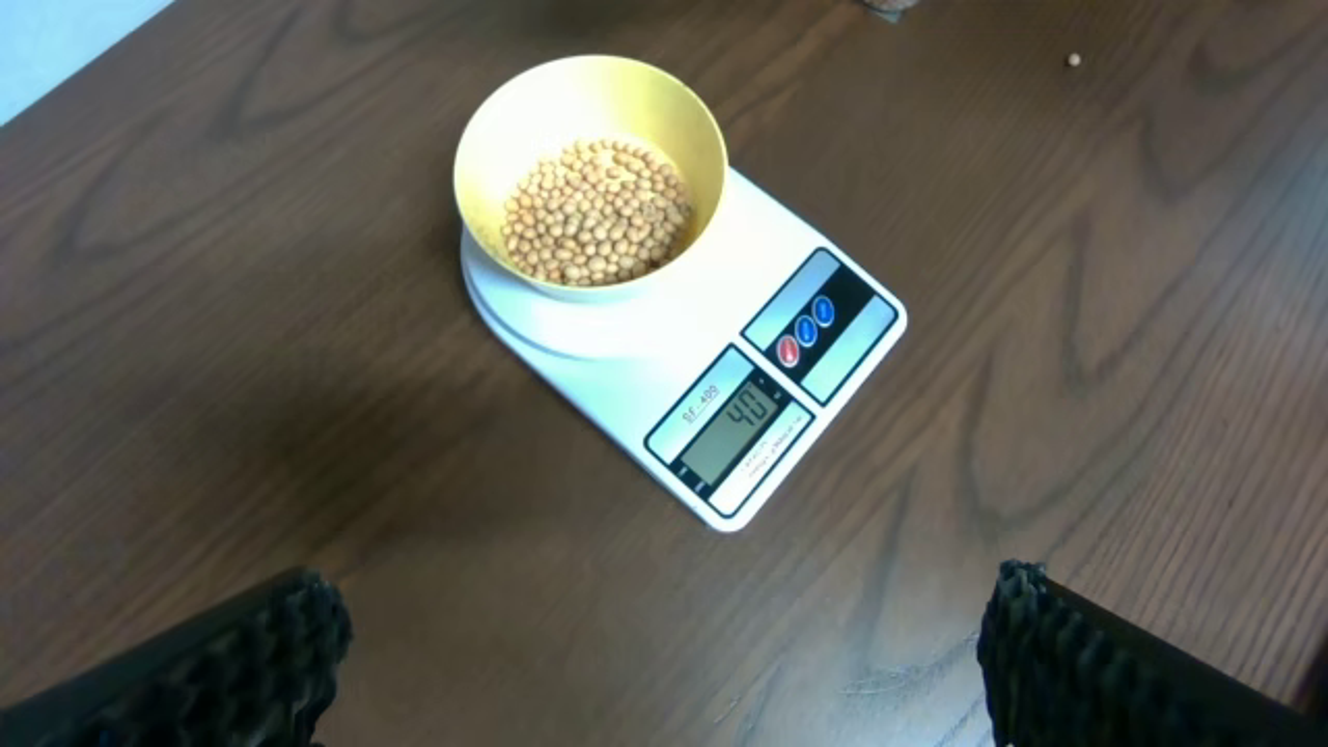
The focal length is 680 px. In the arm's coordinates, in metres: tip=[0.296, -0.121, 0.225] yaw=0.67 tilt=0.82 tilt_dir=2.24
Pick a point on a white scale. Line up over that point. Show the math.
White scale: at (712, 370)
Spot straight below the gripper: (665, 623)
Error right in the picture ≈ 0.023 m
Error up in the picture ≈ 0.116 m
Picture right, in the arm's axes = (cos(yaw), sin(yaw)) = (cos(0.67), sin(0.67)) = (0.784, 0.621)
Picture up, in the arm's axes = (-sin(yaw), cos(yaw)) = (-0.621, 0.784)
Move = error right × picture right + error up × picture up = 0.023 × (0.784, 0.621) + 0.116 × (-0.621, 0.784) = (-0.054, 0.105) m
New position = tip + move = (0.296, -0.121) + (-0.054, 0.105) = (0.242, -0.016) m
Distance to move = √((-0.054)² + 0.105²) = 0.118 m
Lined up to begin with (within 0.02 m)? 0.118 ≥ 0.02, so no
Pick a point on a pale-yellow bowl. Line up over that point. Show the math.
Pale-yellow bowl: at (584, 96)
Spot straight below the gripper: (665, 623)
Error right in the picture ≈ -0.041 m
Error up in the picture ≈ 0.238 m
Picture right, in the arm's axes = (cos(yaw), sin(yaw)) = (cos(0.67), sin(0.67)) = (0.784, 0.621)
Picture up, in the arm's axes = (-sin(yaw), cos(yaw)) = (-0.621, 0.784)
Move = error right × picture right + error up × picture up = -0.041 × (0.784, 0.621) + 0.238 × (-0.621, 0.784) = (-0.180, 0.161) m
New position = tip + move = (0.296, -0.121) + (-0.180, 0.161) = (0.116, 0.040) m
Distance to move = √((-0.180)² + 0.161²) = 0.241 m
Lined up to begin with (within 0.02 m)? 0.241 ≥ 0.02, so no
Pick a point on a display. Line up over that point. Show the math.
Display: at (731, 432)
Spot straight below the gripper: (665, 623)
Error right in the picture ≈ 0.031 m
Error up in the picture ≈ 0.086 m
Picture right, in the arm's axes = (cos(yaw), sin(yaw)) = (cos(0.67), sin(0.67)) = (0.784, 0.621)
Picture up, in the arm's axes = (-sin(yaw), cos(yaw)) = (-0.621, 0.784)
Move = error right × picture right + error up × picture up = 0.031 × (0.784, 0.621) + 0.086 × (-0.621, 0.784) = (-0.029, 0.087) m
New position = tip + move = (0.296, -0.121) + (-0.029, 0.087) = (0.267, -0.034) m
Distance to move = √((-0.029)² + 0.087²) = 0.092 m
Lined up to begin with (within 0.02 m)? 0.092 ≥ 0.02, so no
